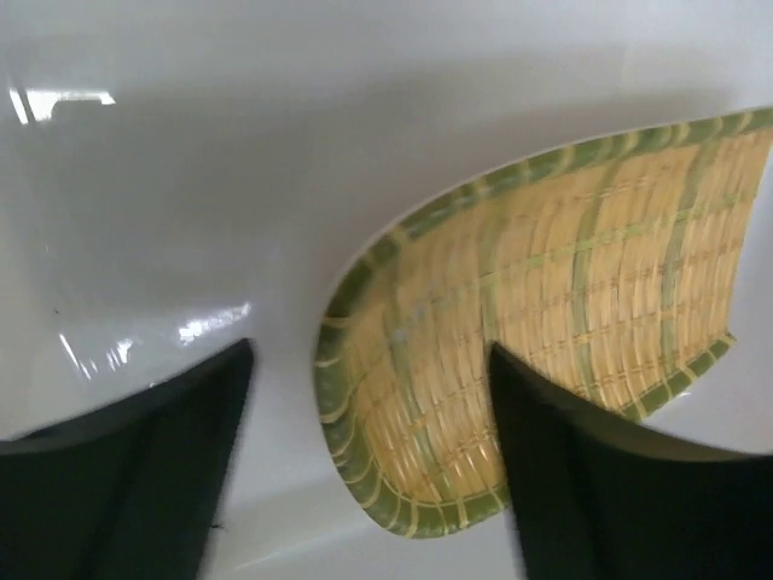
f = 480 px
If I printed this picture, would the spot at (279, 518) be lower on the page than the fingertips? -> Yes
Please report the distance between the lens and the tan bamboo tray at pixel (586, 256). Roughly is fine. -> Approximately 19 cm
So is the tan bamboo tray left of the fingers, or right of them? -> Right
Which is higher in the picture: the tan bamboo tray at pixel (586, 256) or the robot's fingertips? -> The tan bamboo tray at pixel (586, 256)
